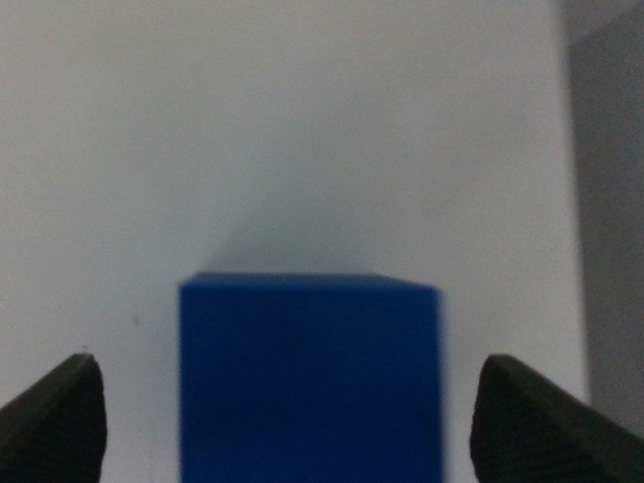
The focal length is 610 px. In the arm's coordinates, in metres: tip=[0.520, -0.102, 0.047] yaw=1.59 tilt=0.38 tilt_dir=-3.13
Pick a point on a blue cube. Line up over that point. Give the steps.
Blue cube: pixel (311, 380)
Where the gripper would land: (290, 400)
Error right in the picture ≈ 0.004 m
Error up in the picture ≈ 0.004 m
Picture right, in the arm's axes = (cos(yaw), sin(yaw)) = (cos(1.59), sin(1.59)) = (-0.019, 1.000)
Picture up, in the arm's axes = (-sin(yaw), cos(yaw)) = (-1.000, -0.019)
Move = error right × picture right + error up × picture up = 0.004 × (-0.019, 1.000) + 0.004 × (-1.000, -0.019) = (-0.004, 0.004) m
Target = tip + move = (0.520, -0.102) + (-0.004, 0.004) = (0.516, -0.098) m
Length of the move = √((-0.004)² + 0.004²) = 0.006 m
Already lined up (within 0.02 m)? 0.006 < 0.02, so yes
